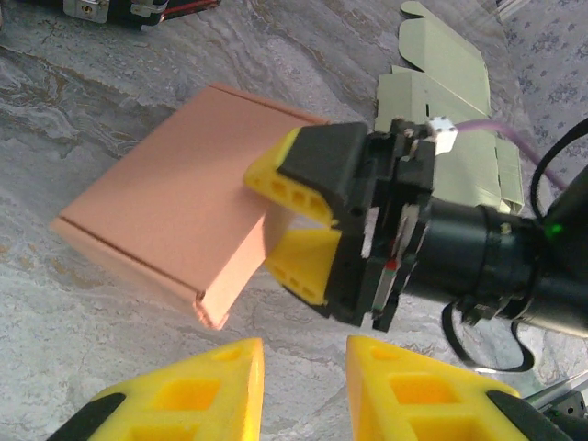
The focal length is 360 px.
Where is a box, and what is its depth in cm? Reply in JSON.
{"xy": [175, 207], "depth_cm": 20.2}
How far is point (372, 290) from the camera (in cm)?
18.9
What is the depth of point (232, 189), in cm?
21.0
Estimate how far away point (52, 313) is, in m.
0.216
